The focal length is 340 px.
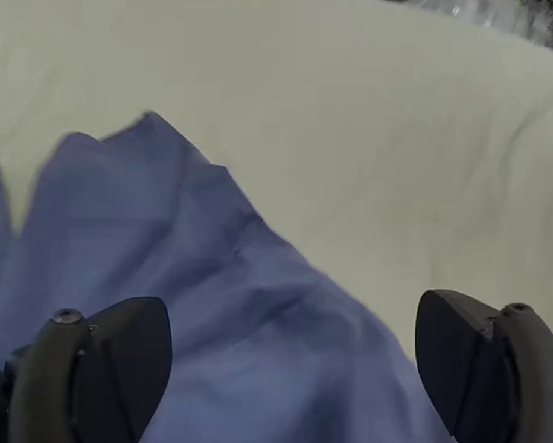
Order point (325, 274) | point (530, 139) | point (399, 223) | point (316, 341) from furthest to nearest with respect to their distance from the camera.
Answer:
point (530, 139) → point (399, 223) → point (325, 274) → point (316, 341)

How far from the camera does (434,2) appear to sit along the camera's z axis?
1.440 metres

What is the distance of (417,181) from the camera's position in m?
0.254

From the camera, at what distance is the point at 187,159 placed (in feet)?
0.751

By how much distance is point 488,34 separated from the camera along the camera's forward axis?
550mm

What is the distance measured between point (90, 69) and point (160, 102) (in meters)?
0.111

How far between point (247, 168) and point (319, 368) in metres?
0.145

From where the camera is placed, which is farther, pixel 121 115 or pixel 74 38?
pixel 74 38

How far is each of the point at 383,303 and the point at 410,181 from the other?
0.109 meters

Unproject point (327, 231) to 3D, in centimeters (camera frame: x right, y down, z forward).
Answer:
(3.2, 0.7, 21.8)

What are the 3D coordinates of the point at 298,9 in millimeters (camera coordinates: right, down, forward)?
(33, -339, 480)

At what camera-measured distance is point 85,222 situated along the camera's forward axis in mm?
195

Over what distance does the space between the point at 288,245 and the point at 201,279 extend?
0.055m

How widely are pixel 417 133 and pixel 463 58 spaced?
26.5 cm

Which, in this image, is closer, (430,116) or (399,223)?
(399,223)

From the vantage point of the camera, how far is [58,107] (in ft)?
0.873

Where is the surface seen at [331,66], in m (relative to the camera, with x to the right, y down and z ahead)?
(0.062, -0.176, 0.359)

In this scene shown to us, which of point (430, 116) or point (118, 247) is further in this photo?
point (430, 116)

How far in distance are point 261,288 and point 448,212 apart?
0.150 m

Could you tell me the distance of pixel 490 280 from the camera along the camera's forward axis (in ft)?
0.663

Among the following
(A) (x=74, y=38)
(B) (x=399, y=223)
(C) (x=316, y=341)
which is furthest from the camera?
(A) (x=74, y=38)

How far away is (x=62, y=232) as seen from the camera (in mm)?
191

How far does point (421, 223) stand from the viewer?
0.228 meters
